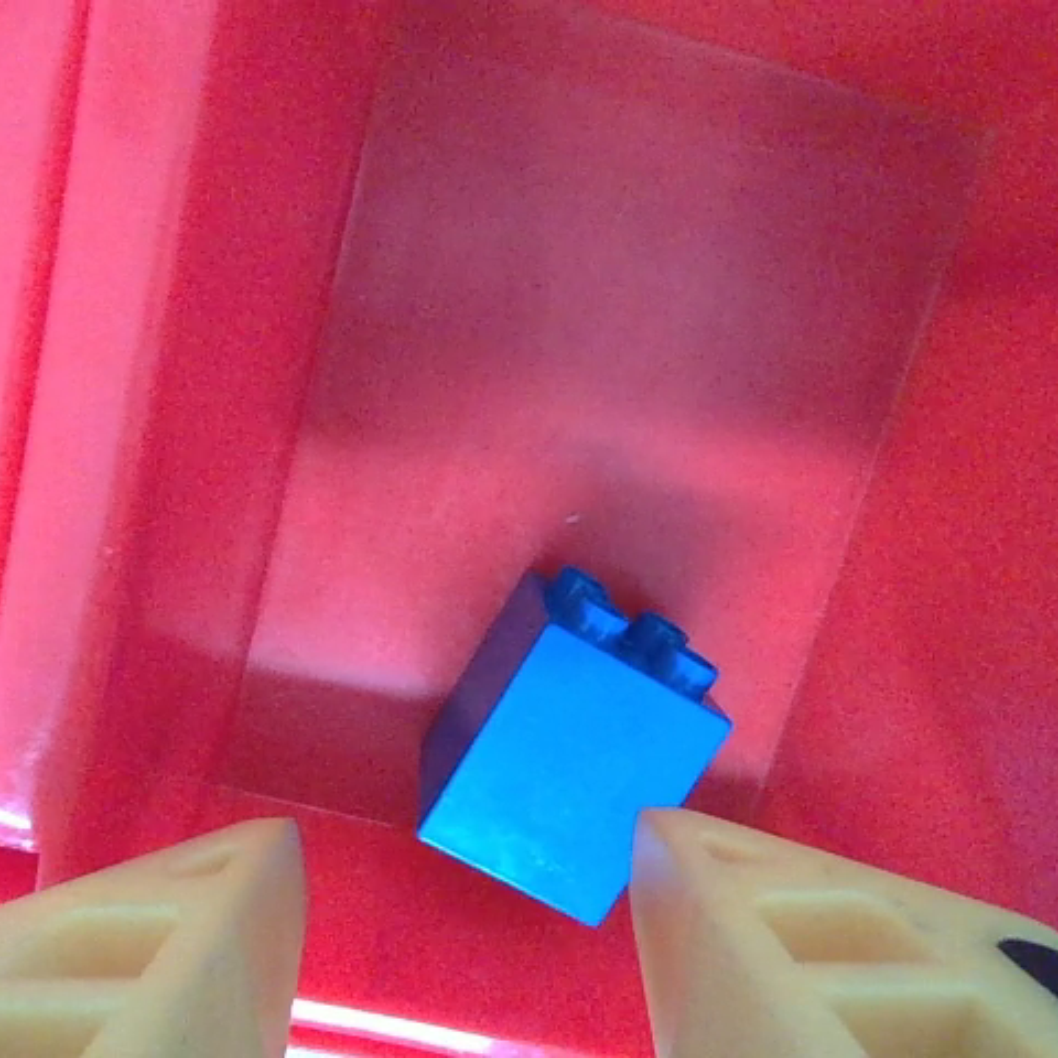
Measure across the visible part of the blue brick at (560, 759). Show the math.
Actual size ≈ 4.8 cm
Opposite edges: (491, 874), (649, 614)
Apparent size = √((649 − 491)² + (874 − 614)²) = 304 px
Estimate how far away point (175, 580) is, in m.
0.09
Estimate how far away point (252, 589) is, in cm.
13.9
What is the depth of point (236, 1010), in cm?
7.0
